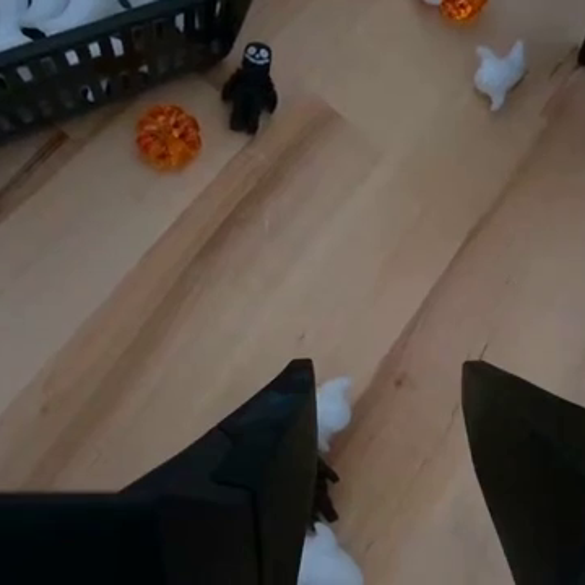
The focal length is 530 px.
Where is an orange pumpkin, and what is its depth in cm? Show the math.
Pixel: (168, 137)
Endpoints: (169, 104), (169, 171)
Span in the image = 171 − 104 = 67 px
Physical span ≈ 2.4 cm
Depth = focal length × physical span / span in the image = 530 × 2.4 / 67 = 19.0 cm
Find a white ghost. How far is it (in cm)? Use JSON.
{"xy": [335, 411], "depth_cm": 18.0}
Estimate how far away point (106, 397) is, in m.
0.175
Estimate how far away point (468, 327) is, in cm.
20.9
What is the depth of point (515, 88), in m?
0.241
